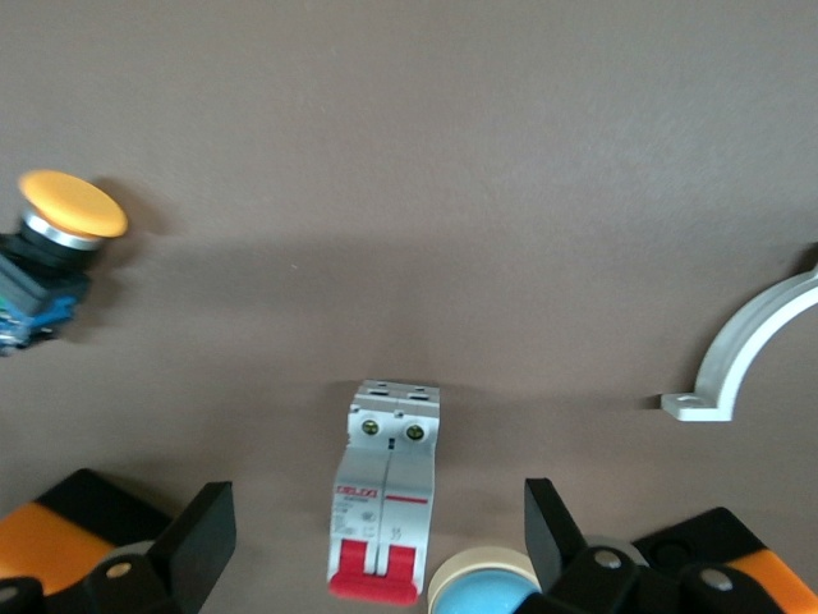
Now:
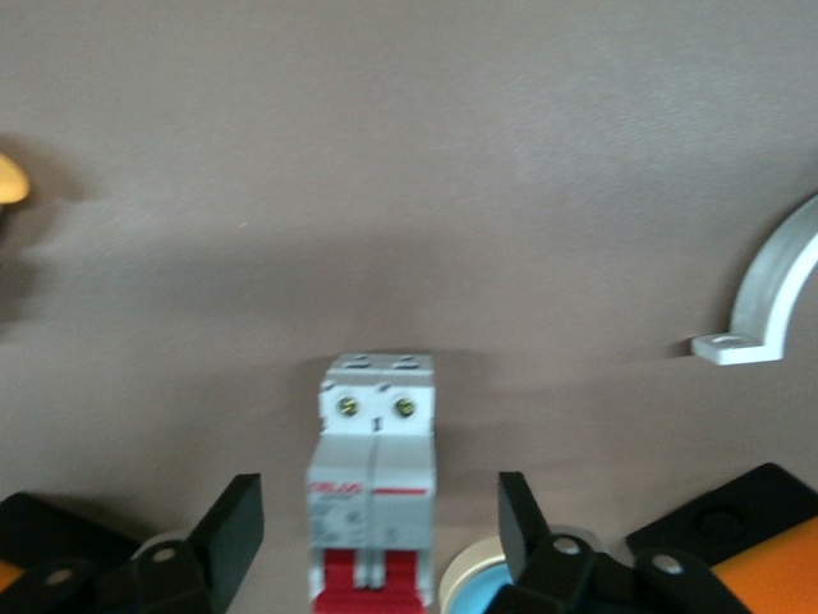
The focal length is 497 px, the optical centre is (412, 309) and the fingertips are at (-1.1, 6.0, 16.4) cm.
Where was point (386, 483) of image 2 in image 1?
[395, 492]
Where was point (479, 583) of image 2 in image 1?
[465, 584]
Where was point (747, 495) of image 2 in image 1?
[697, 533]
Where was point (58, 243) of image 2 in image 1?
[142, 267]
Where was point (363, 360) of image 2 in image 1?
[383, 387]
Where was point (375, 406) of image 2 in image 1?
[391, 428]
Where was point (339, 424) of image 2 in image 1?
[362, 439]
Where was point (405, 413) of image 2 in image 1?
[415, 437]
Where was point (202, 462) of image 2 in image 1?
[239, 459]
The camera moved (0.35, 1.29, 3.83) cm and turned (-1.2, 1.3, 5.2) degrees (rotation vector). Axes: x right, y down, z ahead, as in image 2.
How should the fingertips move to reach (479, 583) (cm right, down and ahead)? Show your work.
Match in image 1: (465, 584)
Lens distortion: small
Without the rotation = (465, 584) rotated by (1.2, -1.3, -5.2) degrees = (477, 565)
Shift in y = 565 − 583 = -18 px
Pixels from centre = 565 − 309 = 256 px
Depth = (focal length × move down − pixels from centre × move ahead) / shift = (497 × 1.29 − 256 × 3.83) / (-18) = (641.13 − 980.48) / (-18) = -339.35 / (-18) = 18.9 cm
Right of the camera ≈ 2.6 cm
Down from the camera ≈ 10.6 cm
From the fingertips = (right, down, depth) − fingertips = (2.6, 10.6, 18.9) − (-1.1, 6.0, 16.4) = (3.7, 4.6, 2.5) cm
Between the fingers? no
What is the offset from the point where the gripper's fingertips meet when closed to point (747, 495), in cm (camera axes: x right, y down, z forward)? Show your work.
Match in image 1: (697, 533)
Lens distortion: small
Without the rotation = (697, 533) rotated by (1.2, -1.3, -5.2) degrees = (698, 492)
Shift in x = 698 − 747 = -49 px
Pixels from centre = 698 − 412 = 286 px
Depth = (focal length × move right − pixels from centre × move ahead) / shift = (497 × 0.35 − 286 × 3.83) / (-49) = (173.95 − 1095.38) / (-49) = -921.43 / (-49) = 18.8 cm
Right of the camera ≈ 12.8 cm
Down from the camera ≈ 7.2 cm
From the fingertips = (right, down, depth) − fingertips = (12.8, 7.2, 18.8) − (-1.1, 6.0, 16.4) = (13.9, 1.2, 2.4) cm
Between the fingers? no
